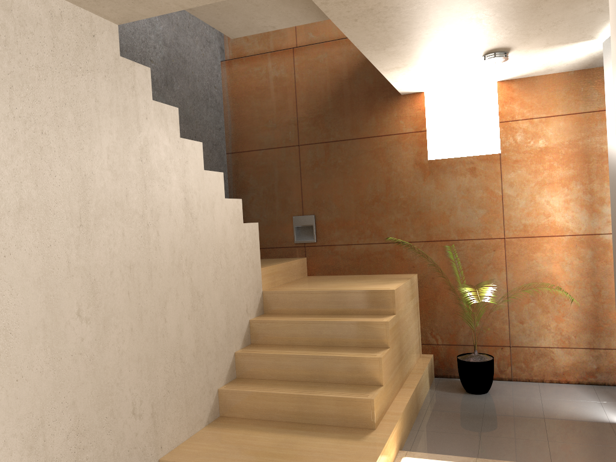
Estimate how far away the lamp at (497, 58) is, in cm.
371.2
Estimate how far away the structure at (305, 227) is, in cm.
515.1
